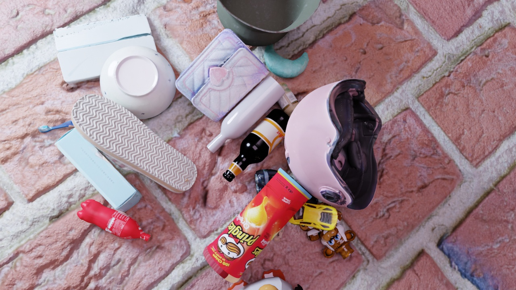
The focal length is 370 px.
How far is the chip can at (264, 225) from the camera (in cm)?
69.2
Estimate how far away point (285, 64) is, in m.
0.83
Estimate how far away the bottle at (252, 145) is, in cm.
76.9
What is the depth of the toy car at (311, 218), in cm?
71.5
